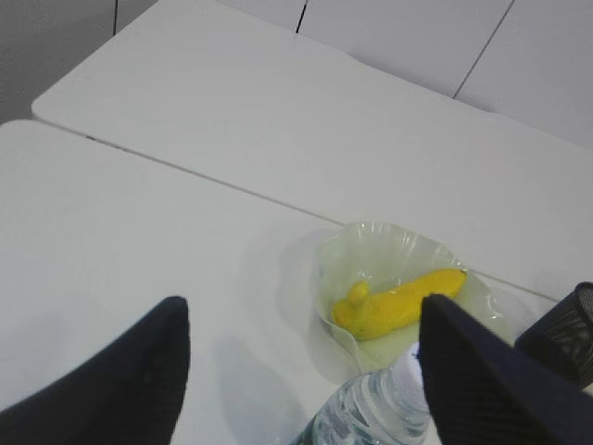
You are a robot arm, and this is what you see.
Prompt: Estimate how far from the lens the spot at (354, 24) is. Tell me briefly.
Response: It's about 0.964 meters away.

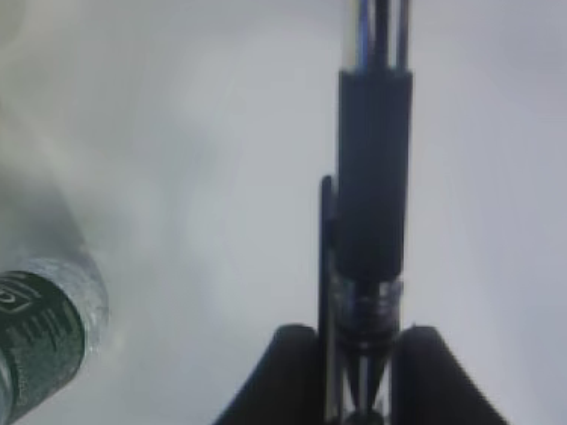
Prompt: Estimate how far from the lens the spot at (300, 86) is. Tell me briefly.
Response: It's about 0.330 meters away.

